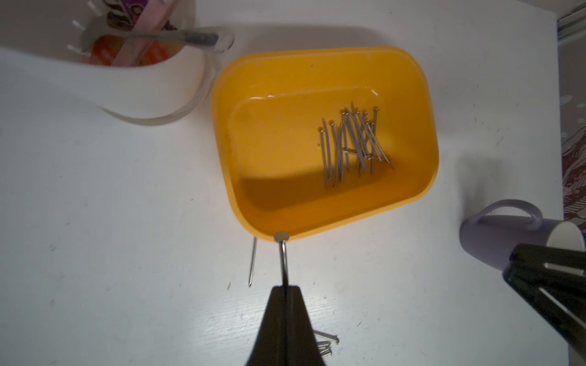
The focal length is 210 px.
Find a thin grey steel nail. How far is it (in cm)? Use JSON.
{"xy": [322, 131], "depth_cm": 26.7}
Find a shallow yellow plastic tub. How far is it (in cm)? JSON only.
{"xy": [277, 92], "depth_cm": 24.9}
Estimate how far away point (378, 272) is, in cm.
29.7
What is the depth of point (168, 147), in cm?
22.2
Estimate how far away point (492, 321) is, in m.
0.36
